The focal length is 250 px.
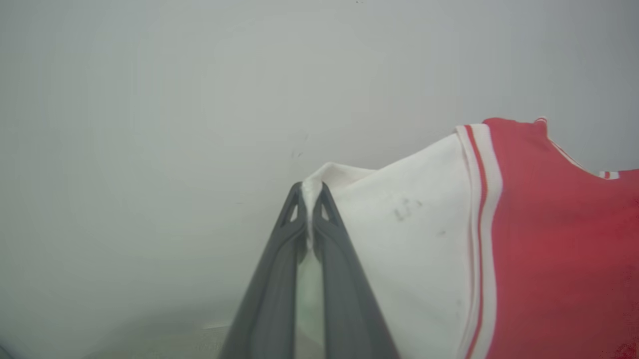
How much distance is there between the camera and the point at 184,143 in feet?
0.929

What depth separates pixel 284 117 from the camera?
291 millimetres

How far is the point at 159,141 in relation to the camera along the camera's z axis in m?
0.279
